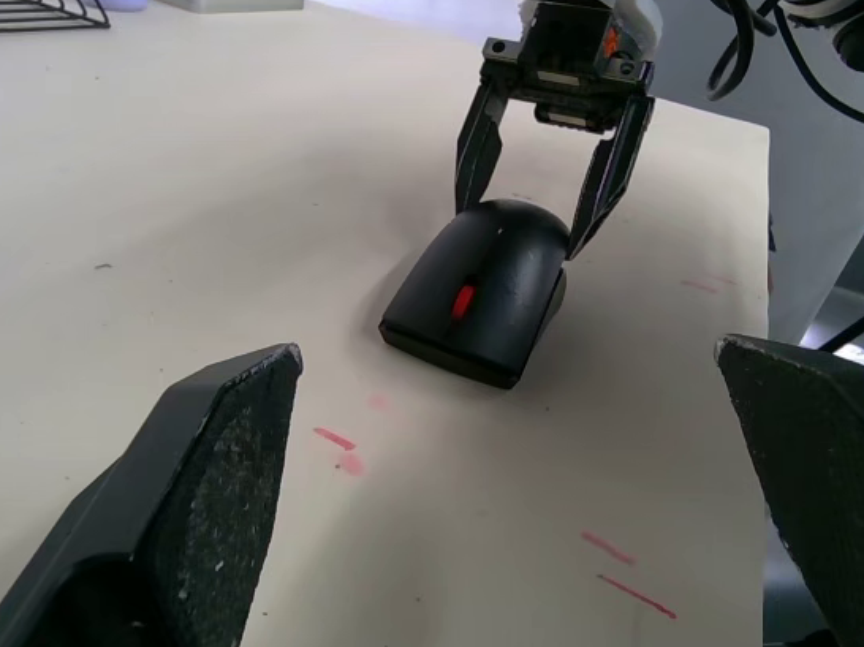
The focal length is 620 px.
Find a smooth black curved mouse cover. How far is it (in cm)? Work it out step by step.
Pixel: (477, 299)
Opposite edges: (423, 253), (547, 319)
Apparent span = √((547 - 423)² + (319 - 253)²) = 140 px
Real span ≈ 5.8 cm
Depth = focal length × real span / apparent span = 620 × 5.8 / 140 = 25.7 cm
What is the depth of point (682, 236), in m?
0.390
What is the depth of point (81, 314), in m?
0.221
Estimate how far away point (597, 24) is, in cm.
24.8
